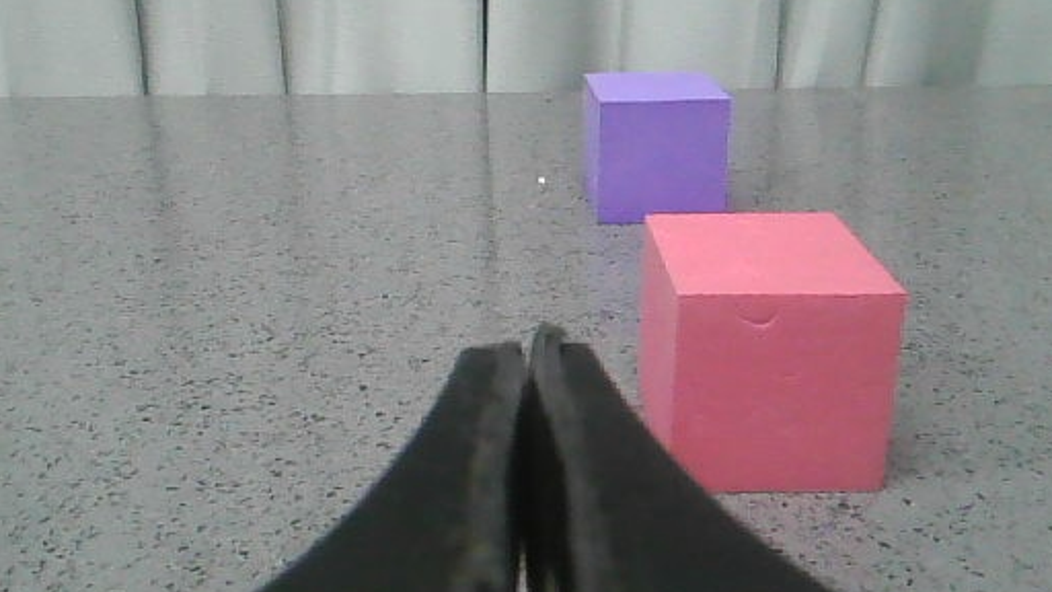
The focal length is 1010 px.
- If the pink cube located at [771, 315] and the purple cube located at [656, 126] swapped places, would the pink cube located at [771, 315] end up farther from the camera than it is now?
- yes
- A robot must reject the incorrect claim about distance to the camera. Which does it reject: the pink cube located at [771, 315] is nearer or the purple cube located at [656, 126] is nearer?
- the purple cube is nearer
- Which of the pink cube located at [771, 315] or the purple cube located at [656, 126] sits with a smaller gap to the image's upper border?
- the purple cube
